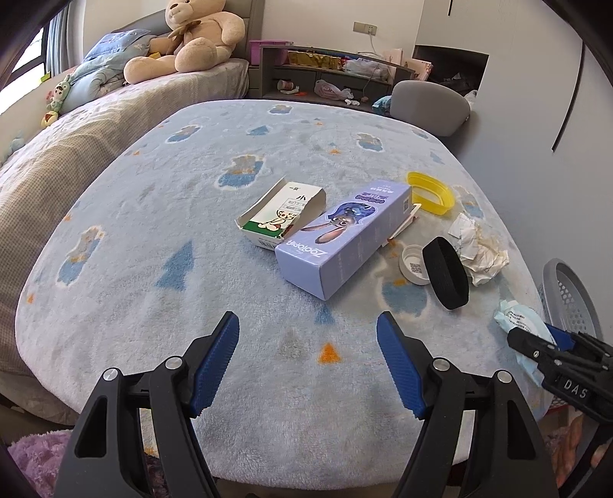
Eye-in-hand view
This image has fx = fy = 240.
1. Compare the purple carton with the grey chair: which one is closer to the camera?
the purple carton
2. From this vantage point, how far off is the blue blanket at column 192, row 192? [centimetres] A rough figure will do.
24 centimetres
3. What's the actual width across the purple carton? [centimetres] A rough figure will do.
5 centimetres
